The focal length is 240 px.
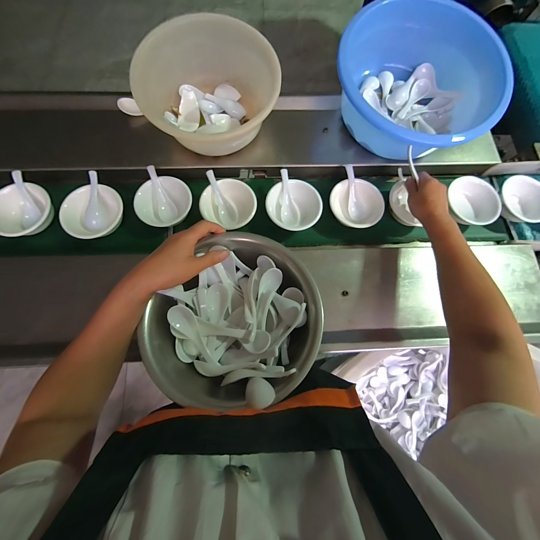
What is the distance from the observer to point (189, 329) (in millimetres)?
356

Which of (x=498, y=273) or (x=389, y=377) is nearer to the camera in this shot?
(x=498, y=273)

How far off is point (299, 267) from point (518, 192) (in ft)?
1.878

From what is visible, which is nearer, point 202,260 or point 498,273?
point 202,260

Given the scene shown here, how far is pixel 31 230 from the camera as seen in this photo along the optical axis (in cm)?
46.1

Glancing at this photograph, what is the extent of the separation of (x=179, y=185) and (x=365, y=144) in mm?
416

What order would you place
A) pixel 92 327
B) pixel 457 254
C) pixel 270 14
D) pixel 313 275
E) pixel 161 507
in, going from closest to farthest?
pixel 161 507 < pixel 92 327 < pixel 457 254 < pixel 313 275 < pixel 270 14

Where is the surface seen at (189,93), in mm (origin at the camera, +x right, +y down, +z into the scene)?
(-175, -383, 515)

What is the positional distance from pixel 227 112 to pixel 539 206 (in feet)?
2.348

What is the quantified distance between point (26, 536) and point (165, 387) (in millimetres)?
145

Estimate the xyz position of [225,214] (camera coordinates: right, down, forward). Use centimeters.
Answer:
(-9.4, -11.6, 50.0)

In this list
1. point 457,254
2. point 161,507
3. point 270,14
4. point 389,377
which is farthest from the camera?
point 270,14

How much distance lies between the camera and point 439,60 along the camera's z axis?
1.725 feet

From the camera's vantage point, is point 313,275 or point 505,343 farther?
point 313,275

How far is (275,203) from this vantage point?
1.677 ft

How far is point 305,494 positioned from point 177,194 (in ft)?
1.651

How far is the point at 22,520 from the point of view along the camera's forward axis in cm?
16.6

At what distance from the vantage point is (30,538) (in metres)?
0.158

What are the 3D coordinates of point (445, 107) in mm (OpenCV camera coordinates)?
(401, -369, 541)

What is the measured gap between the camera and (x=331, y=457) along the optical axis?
198 millimetres

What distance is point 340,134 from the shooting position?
56.8 centimetres

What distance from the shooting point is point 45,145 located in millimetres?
590

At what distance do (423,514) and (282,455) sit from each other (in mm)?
110
